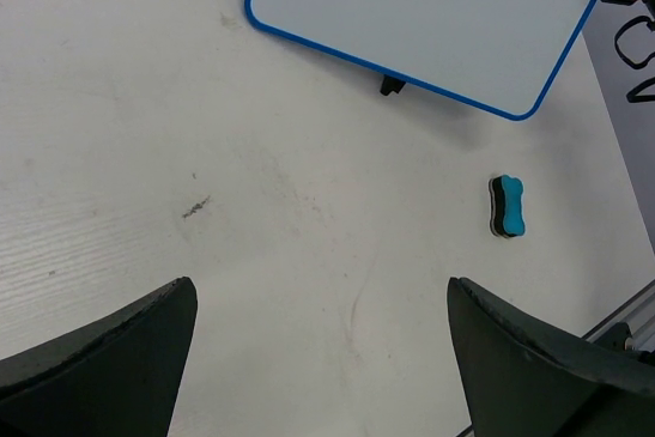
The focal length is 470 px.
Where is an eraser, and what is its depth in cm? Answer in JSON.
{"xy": [507, 223], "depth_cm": 54.6}
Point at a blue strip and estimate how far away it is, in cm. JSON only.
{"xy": [254, 20], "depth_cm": 42.1}
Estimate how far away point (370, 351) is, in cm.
43.7
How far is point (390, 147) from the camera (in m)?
0.492
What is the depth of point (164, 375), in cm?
12.4
